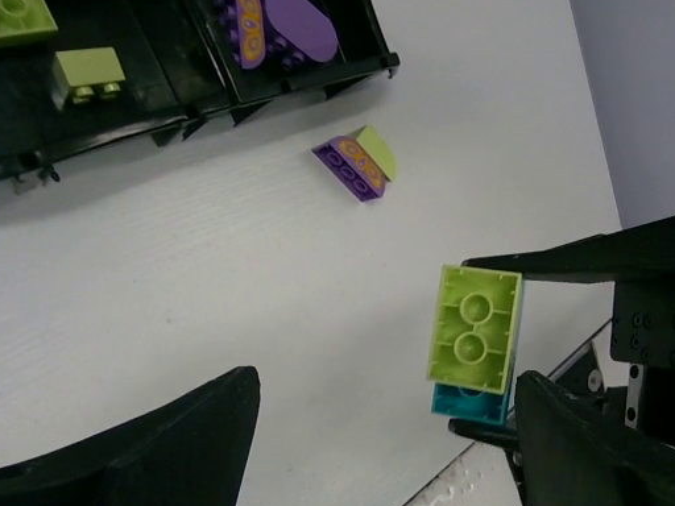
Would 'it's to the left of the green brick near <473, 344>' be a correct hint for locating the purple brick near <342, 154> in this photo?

yes

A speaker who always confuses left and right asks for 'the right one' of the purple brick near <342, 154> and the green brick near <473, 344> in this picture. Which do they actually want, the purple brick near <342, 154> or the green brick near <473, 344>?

the purple brick

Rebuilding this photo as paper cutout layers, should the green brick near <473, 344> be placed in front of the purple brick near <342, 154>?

yes

